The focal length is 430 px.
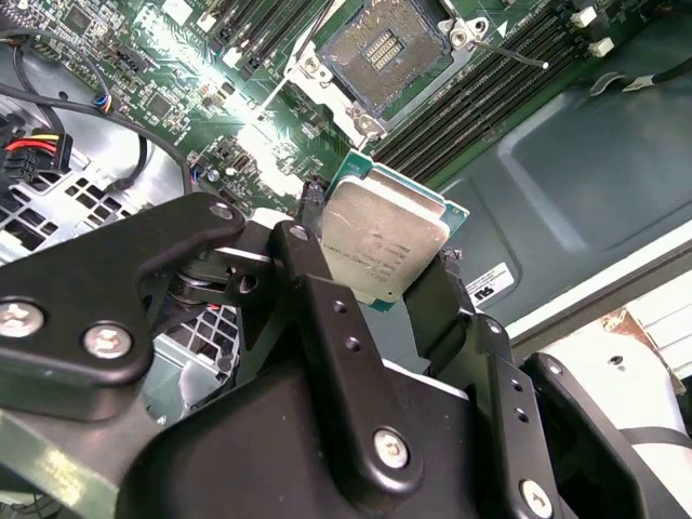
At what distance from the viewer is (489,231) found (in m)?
0.227

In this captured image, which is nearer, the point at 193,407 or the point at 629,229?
the point at 629,229

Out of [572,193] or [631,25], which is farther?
[631,25]

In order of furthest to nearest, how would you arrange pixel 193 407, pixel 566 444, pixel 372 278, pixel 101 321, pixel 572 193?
pixel 193 407, pixel 572 193, pixel 372 278, pixel 566 444, pixel 101 321

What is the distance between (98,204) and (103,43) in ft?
0.345

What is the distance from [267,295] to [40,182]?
0.789 feet

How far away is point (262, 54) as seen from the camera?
0.242 meters

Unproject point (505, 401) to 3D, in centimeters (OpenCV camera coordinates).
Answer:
(3.3, 3.0, 8.8)

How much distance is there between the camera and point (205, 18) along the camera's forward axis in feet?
0.713

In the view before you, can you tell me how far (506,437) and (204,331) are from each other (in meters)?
0.257

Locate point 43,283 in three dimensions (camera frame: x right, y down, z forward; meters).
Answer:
(-0.046, 0.004, 0.065)

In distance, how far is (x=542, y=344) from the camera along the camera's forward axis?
166 millimetres

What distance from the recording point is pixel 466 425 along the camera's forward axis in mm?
87

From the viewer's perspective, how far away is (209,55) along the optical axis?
0.810 ft

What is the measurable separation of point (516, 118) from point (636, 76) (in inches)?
2.51

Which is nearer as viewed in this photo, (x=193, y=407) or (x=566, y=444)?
(x=566, y=444)

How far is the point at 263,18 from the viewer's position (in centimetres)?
23.3

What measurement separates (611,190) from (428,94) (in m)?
0.118

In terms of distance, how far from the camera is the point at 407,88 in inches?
10.02

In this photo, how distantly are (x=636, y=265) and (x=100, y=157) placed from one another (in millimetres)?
320

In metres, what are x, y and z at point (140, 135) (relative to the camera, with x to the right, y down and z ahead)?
(-0.133, -0.079, 0.278)

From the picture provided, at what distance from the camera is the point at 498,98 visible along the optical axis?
25.7 centimetres

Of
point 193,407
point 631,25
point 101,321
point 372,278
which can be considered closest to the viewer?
point 101,321
